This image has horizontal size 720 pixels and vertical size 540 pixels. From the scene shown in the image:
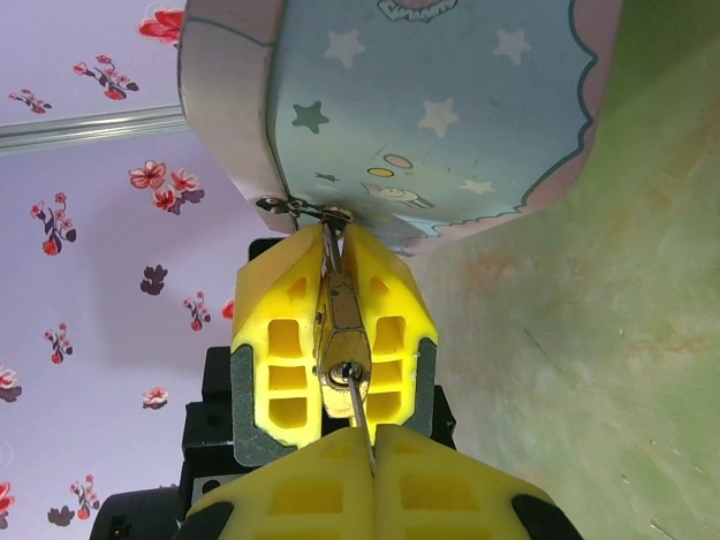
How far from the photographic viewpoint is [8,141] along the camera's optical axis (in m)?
0.81

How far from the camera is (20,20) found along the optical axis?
59.9 cm

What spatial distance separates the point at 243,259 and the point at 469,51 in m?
0.79

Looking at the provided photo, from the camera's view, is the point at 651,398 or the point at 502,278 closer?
the point at 651,398

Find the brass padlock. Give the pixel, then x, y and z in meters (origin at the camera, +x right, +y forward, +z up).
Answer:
(341, 329), at (-0.004, 0.104, -0.014)

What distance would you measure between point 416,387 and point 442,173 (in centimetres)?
7.0

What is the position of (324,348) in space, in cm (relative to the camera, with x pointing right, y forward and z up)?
(-0.8, 10.6, -1.8)

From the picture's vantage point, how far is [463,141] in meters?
0.09

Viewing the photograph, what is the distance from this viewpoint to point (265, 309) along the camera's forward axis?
12.1 centimetres

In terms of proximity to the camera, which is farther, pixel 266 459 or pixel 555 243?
pixel 555 243

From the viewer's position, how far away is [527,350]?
224mm

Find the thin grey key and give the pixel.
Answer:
(361, 416)

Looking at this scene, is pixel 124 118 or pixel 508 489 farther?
pixel 124 118

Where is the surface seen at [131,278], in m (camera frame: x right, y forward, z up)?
(-0.417, 0.819, -0.015)

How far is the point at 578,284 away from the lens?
16.9 centimetres

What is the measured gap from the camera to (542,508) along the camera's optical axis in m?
0.06

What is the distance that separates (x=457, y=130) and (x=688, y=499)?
0.13 metres

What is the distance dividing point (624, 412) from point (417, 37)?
143mm

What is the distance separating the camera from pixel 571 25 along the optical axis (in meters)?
0.07
